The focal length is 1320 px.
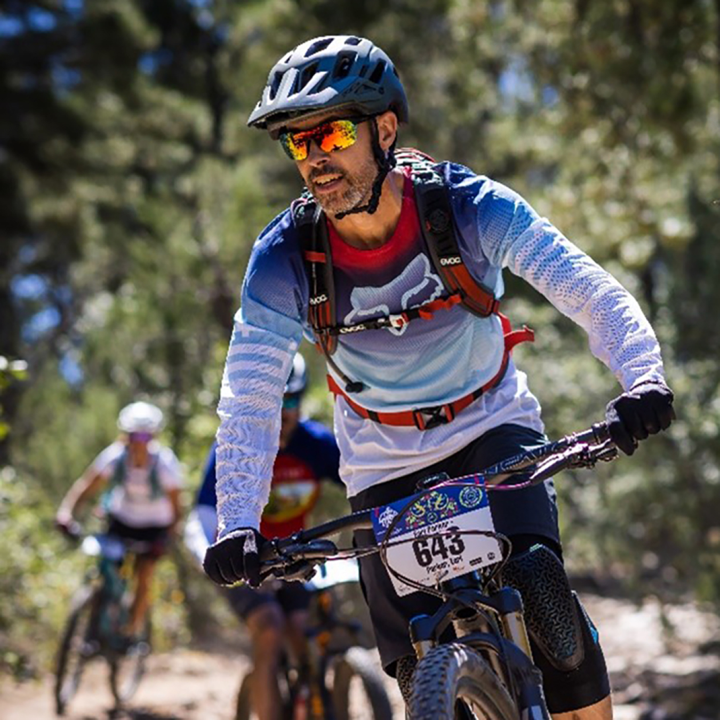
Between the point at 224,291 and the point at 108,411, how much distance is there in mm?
2273

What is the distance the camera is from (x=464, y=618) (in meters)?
3.07

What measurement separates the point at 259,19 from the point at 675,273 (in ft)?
28.3

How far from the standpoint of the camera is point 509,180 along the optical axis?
1647cm

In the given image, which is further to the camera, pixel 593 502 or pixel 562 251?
pixel 593 502

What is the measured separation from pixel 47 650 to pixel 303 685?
523 centimetres

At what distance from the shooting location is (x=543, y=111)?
12680 millimetres

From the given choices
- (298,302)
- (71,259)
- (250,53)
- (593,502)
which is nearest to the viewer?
(298,302)

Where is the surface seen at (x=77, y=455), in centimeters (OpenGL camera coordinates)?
(-286, -96, -1335)

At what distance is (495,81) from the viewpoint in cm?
1842

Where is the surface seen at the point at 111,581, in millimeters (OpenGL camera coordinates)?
(-1789, -1593, -9500)

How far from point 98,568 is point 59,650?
2.13ft

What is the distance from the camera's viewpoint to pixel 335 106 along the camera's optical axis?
3.27 meters

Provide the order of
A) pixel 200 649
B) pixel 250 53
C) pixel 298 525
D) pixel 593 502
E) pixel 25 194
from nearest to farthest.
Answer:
pixel 298 525
pixel 593 502
pixel 200 649
pixel 250 53
pixel 25 194

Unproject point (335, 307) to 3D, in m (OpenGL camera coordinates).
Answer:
(-0.06, 0.14, -3.46)

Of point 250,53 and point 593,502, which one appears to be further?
point 250,53

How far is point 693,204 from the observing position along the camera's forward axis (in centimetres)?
912

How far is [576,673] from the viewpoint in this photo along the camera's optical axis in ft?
10.4

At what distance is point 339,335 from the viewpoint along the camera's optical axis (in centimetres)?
349

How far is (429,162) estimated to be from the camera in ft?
11.8

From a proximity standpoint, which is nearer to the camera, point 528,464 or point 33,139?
point 528,464

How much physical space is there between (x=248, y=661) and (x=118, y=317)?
373cm

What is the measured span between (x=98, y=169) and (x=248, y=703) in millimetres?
14216
